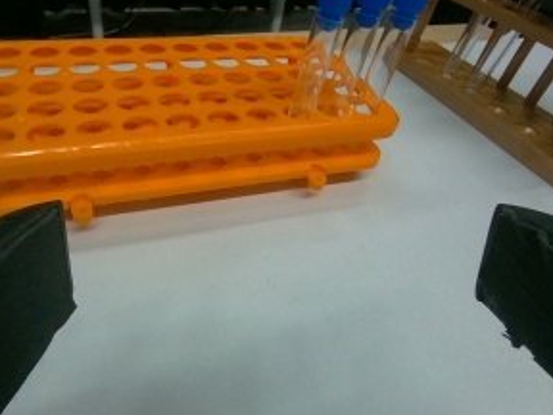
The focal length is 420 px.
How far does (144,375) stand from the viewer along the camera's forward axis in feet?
0.543

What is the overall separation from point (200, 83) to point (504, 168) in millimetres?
235

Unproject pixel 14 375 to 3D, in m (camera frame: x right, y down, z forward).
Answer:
(-0.044, 0.029, 0.066)

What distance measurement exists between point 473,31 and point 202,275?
1.121 ft

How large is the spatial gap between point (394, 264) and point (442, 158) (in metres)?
0.127

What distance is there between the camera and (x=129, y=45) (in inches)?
10.62

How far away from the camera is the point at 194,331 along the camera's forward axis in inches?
7.25

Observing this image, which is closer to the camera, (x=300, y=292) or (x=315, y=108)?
(x=300, y=292)

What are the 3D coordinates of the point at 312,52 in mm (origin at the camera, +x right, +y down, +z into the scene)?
(18, -79, 215)

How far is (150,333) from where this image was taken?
17.9cm

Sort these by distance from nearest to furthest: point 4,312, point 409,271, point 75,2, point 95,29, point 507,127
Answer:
point 4,312
point 409,271
point 507,127
point 95,29
point 75,2

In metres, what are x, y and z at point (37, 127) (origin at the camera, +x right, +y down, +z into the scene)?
(-0.118, -0.039, 0.193)

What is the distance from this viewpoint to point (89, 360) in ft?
0.541

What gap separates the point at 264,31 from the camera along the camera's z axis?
6.817ft

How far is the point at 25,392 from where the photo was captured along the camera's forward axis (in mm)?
151

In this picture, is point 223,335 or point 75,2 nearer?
point 223,335

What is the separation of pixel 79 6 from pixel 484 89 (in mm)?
2035

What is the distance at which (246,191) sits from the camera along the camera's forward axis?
0.848 ft

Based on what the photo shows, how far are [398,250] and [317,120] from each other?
8.8 centimetres

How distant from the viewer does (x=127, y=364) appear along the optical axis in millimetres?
167

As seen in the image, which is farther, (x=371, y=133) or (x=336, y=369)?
(x=371, y=133)

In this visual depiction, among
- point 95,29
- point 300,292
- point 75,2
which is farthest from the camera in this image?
point 75,2

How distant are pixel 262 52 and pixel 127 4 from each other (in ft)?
6.463
